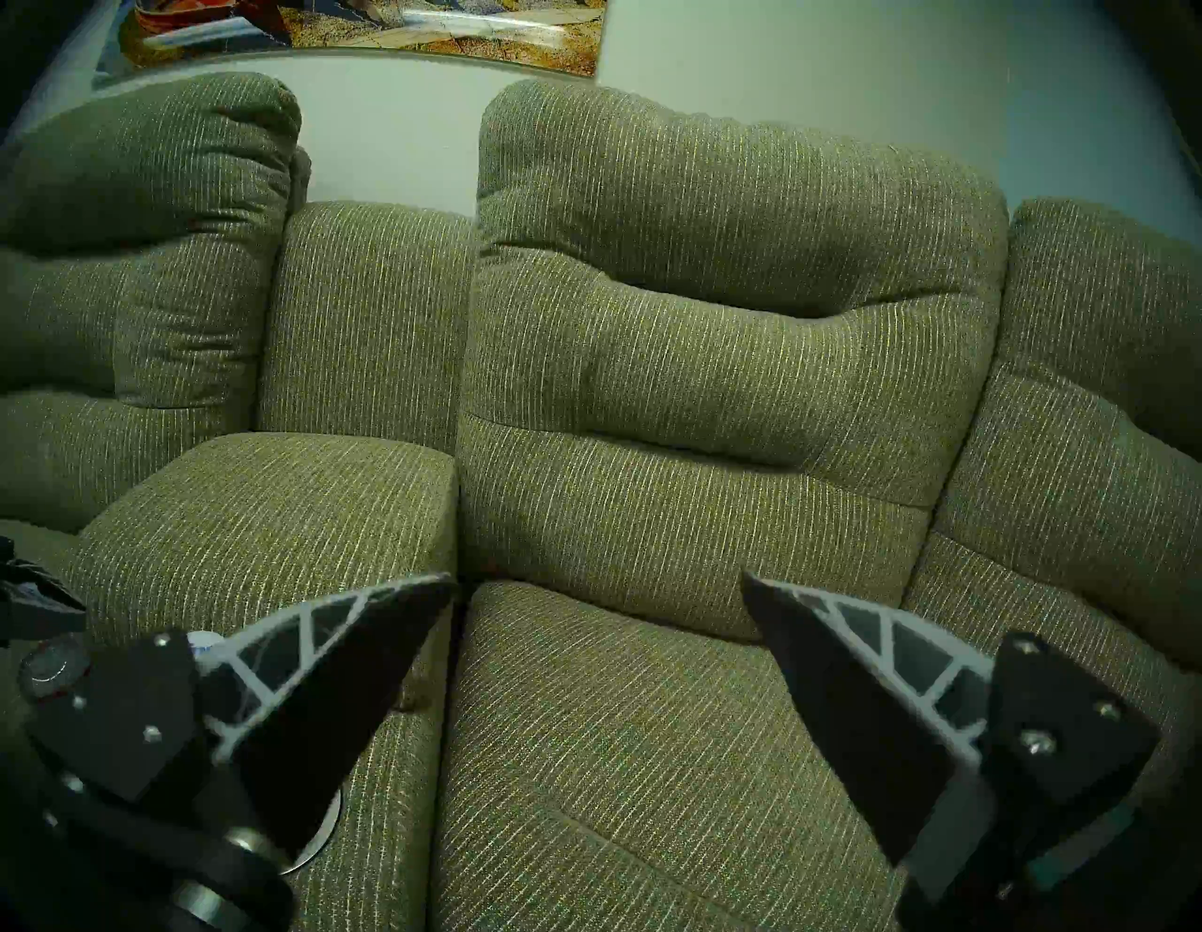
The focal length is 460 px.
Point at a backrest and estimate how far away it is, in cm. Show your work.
Pixel: (732, 328)
Edge pixels: (469, 322), (967, 423)
Span in the image = sqrt((967 - 469)^2 + (423 - 322)^2) = 508 px
Actual span: about 62.4 cm
Depth = focal length * actual span / span in the image = 460 * 62.4 / 508 = 56.5 cm
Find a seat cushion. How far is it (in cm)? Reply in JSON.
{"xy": [636, 778], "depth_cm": 34.4}
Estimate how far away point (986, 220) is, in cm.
46.6
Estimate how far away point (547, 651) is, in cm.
47.0
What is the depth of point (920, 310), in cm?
48.2
